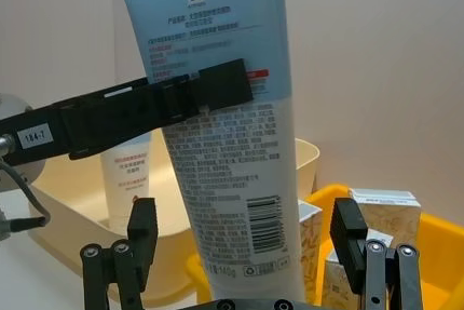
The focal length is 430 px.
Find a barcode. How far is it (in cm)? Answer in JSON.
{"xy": [264, 211], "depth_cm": 18.7}
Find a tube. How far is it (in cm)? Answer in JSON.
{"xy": [207, 11], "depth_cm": 17.2}
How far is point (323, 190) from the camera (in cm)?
48.5
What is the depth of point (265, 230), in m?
0.191
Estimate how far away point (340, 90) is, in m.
0.567
